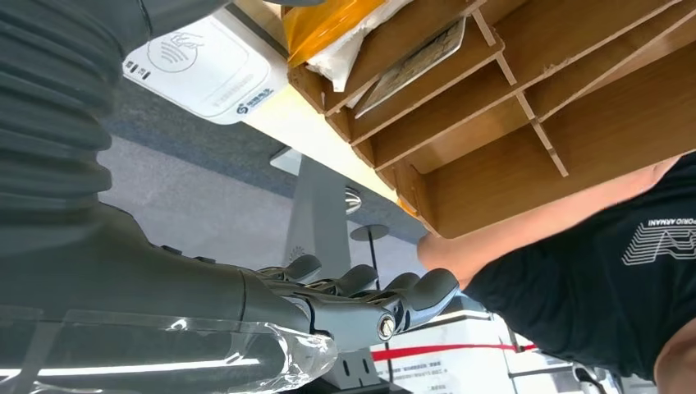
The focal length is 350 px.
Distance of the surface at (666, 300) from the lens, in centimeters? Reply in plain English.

In camera coordinates, the surface at (666, 300) has a depth of 58.3 centimeters.

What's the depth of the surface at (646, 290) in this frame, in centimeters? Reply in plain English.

The surface at (646, 290) lies at roughly 58.4 centimeters from the camera.

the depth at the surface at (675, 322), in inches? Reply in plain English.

The estimated depth of the surface at (675, 322) from the camera is 22.5 inches.

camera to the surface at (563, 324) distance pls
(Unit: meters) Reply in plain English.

The surface at (563, 324) appears at a camera distance of 0.568 meters.

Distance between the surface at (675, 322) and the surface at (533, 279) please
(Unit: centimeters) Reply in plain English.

The actual distance between the surface at (675, 322) and the surface at (533, 279) is close to 24.8 centimeters.

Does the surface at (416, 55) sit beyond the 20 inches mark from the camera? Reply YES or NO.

NO

